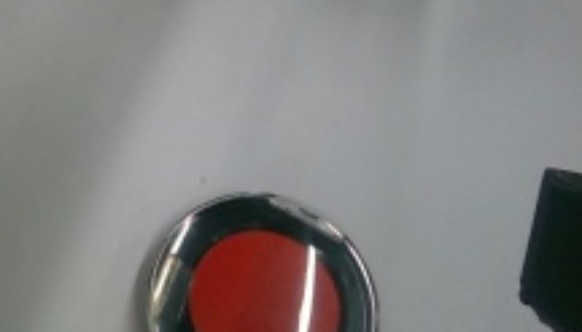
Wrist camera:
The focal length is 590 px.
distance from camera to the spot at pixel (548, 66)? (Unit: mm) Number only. 237
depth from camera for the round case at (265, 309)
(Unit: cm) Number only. 15.6
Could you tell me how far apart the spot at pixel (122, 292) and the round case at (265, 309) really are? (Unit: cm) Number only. 3.9
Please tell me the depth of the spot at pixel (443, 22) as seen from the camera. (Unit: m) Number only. 0.237
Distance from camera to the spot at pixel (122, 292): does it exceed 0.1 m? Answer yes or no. Yes.
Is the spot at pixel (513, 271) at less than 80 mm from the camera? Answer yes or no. No.
